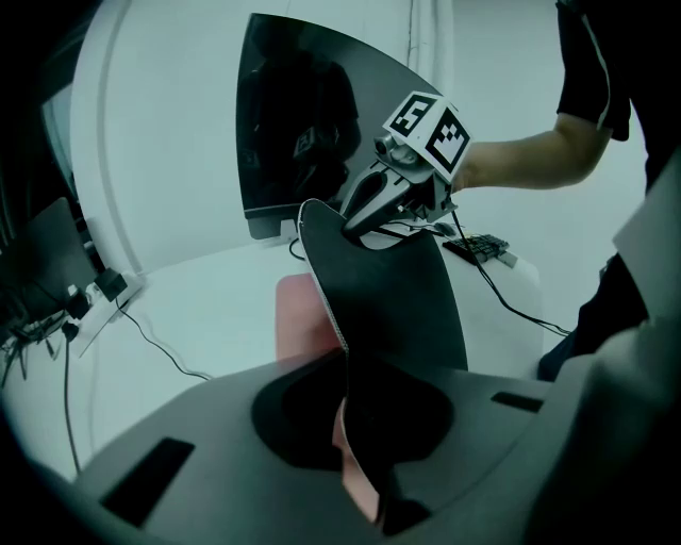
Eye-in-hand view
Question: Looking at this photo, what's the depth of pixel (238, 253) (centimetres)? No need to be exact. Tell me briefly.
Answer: Roughly 35 centimeters.

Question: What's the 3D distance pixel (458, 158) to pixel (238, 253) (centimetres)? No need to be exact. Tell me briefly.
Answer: ~44 centimeters

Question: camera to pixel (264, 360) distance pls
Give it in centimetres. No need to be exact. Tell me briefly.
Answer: Roughly 16 centimeters.

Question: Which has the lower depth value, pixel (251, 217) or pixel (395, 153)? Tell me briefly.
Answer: Going with pixel (395, 153).

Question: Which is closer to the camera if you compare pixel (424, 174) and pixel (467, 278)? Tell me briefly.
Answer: It looks like pixel (424, 174) is nearer.

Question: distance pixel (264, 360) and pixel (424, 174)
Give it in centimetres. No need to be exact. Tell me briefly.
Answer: It comes to 27 centimeters.

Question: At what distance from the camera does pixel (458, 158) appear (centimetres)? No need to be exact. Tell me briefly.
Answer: The camera is 13 centimeters from pixel (458, 158).

